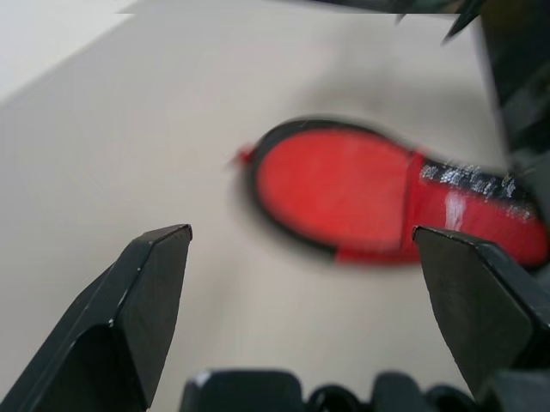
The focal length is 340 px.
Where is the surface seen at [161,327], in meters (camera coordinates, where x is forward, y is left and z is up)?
(0.075, 0.025, -0.027)

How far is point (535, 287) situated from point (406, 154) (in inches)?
10.83

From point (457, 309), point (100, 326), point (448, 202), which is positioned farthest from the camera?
point (448, 202)

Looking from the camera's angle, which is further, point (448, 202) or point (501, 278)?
point (448, 202)

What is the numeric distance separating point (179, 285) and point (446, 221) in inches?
9.22

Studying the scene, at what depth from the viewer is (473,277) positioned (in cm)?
7.3

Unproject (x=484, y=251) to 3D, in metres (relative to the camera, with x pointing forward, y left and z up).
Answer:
(0.073, -0.046, -0.010)

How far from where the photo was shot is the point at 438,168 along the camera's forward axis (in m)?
0.300

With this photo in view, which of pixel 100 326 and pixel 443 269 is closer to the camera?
pixel 100 326

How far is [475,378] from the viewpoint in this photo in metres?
0.071

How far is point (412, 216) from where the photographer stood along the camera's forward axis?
0.871ft

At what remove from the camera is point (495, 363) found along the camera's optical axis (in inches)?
2.58

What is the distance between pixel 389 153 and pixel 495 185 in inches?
3.64

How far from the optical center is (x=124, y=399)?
0.210ft

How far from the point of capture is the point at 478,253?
73 mm

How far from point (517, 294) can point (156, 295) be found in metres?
0.071

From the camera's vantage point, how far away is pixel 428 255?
0.096 metres

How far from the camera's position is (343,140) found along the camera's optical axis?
0.324 meters

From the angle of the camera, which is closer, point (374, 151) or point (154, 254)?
point (154, 254)

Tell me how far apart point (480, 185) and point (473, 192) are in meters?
0.012

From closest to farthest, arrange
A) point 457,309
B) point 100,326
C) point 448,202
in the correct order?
point 100,326
point 457,309
point 448,202

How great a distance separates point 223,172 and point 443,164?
0.197 m

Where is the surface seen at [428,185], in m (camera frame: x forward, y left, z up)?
(0.287, -0.130, 0.018)
